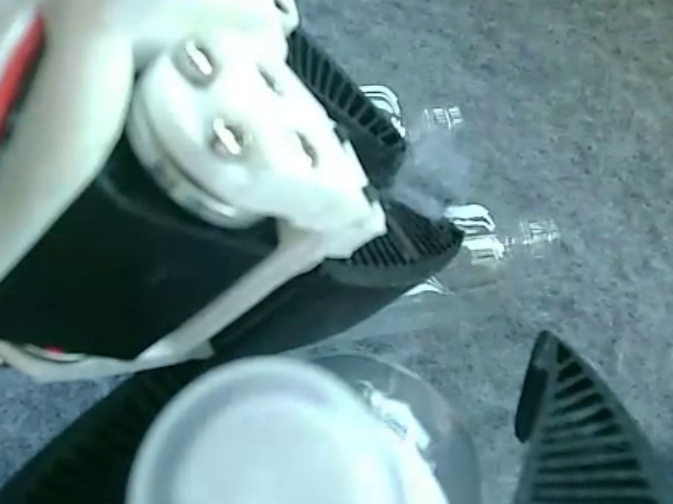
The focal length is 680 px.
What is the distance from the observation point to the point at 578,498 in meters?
0.089

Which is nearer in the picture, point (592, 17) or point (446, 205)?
point (446, 205)

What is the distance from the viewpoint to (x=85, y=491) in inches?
3.37

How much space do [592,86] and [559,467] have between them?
24.4cm

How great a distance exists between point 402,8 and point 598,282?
0.477 feet

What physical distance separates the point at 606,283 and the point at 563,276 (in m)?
0.016

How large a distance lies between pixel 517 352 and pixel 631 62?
6.79 inches

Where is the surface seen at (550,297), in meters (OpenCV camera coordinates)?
(0.072, 0.015, 0.235)

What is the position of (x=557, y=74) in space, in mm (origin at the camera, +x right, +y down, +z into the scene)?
(97, -78, 300)

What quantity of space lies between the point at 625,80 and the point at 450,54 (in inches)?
3.25

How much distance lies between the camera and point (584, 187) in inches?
10.50

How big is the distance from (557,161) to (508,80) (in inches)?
1.75

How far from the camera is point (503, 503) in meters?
0.194

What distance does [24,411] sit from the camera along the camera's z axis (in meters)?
0.175

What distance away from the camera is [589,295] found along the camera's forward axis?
0.239 metres

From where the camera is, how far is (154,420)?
101 mm

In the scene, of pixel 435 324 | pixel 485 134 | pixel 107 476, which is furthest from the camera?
pixel 485 134

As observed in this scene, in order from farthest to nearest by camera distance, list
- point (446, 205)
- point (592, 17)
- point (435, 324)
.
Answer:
point (592, 17)
point (446, 205)
point (435, 324)

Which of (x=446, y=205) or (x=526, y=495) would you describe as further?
(x=446, y=205)

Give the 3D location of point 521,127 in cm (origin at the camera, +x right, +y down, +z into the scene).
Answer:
(7.5, -5.1, 27.7)

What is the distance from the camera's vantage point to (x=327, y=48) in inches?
10.78

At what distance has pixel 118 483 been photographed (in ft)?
0.294

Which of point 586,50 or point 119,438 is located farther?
point 586,50
